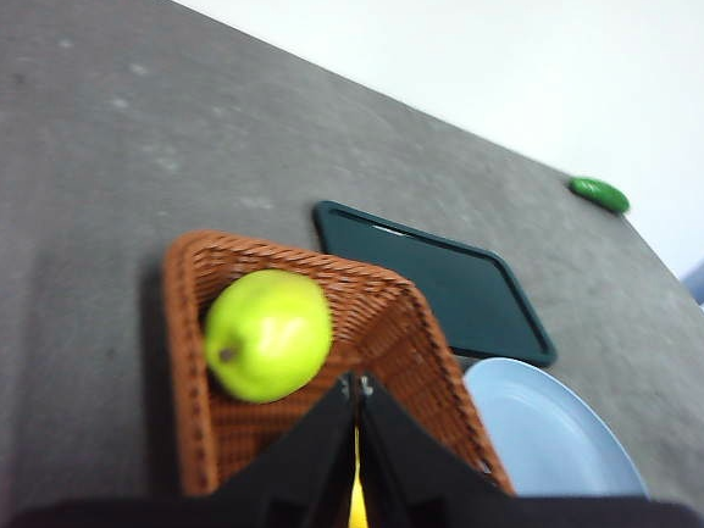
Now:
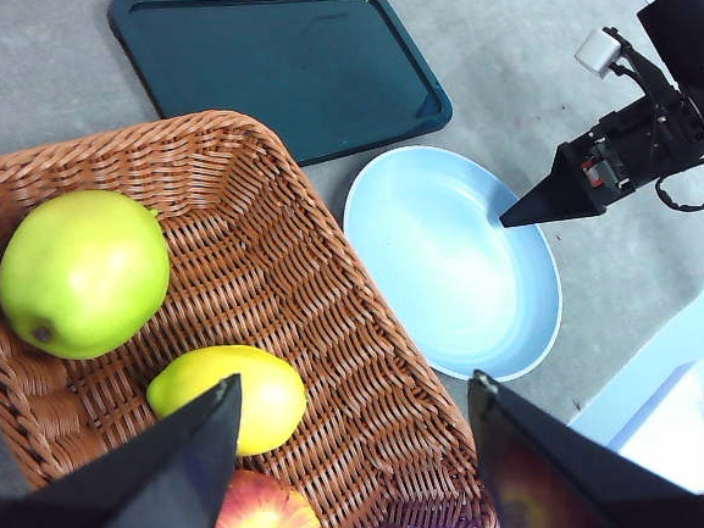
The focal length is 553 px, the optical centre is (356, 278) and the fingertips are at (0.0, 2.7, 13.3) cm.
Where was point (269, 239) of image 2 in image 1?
[396, 380]
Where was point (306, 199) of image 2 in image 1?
[441, 349]
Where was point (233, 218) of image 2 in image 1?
[368, 358]
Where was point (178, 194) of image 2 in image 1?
[335, 321]
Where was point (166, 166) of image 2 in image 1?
[337, 294]
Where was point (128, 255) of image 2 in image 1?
[309, 321]
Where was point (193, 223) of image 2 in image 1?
[334, 351]
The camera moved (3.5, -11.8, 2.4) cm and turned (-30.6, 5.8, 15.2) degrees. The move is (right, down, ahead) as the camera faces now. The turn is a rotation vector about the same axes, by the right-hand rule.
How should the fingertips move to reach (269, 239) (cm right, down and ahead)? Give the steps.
Same point in image 1: (396, 380)
Lens distortion: small
With the camera's turn undone = (396, 380) rotated by (30.6, -5.8, -15.2) degrees = (325, 71)
Shift in y = 71 - 239 = -168 px
Pixels from centre = 71 - 278 = -207 px
Depth = (focal length * move down - pixels from centre * move ahead) / shift = (553 * (-11.8) - (-207) * 2.4) / (-168) = (-6525.4 - (-496.8)) / (-168) = -6028.6 / (-168) = 35.9 cm
Right of the camera = (x - centre x) * depth / focal length = (269 - 356) * 35.9 / 553 = -5.6 cm
Down from the camera = (y - centre y) * depth / focal length = (239 - 278) * 35.9 / 553 = -2.5 cm
Offset = (right, down, depth) - fingertips = (-5.6, -2.5, 35.9) - (0.0, 2.7, 13.3) = (-5.6, -5.2, 22.6) cm
Between the fingers? no
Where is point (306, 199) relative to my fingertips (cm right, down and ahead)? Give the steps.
Same point in image 1: (441, 349)
Lens distortion: small
With the camera's turn undone = (441, 349) rotated by (30.6, -5.8, -15.2) degrees = (363, 24)
Shift in y = 24 - 199 = -175 px
Pixels from centre = 24 - 278 = -254 px
Depth = (focal length * move down - pixels from centre * move ahead) / shift = (553 * (-11.8) - (-254) * 2.4) / (-175) = (-6525.4 - (-609.6)) / (-175) = -5915.8 / (-175) = 33.8 cm
Right of the camera = (x - centre x) * depth / focal length = (306 - 356) * 33.8 / 553 = -3.1 cm
Down from the camera = (y - centre y) * depth / focal length = (199 - 278) * 33.8 / 553 = -4.8 cm
Offset = (right, down, depth) - fingertips = (-3.1, -4.8, 33.8) - (0.0, 2.7, 13.3) = (-3.1, -7.5, 20.5) cm
Between the fingers? no
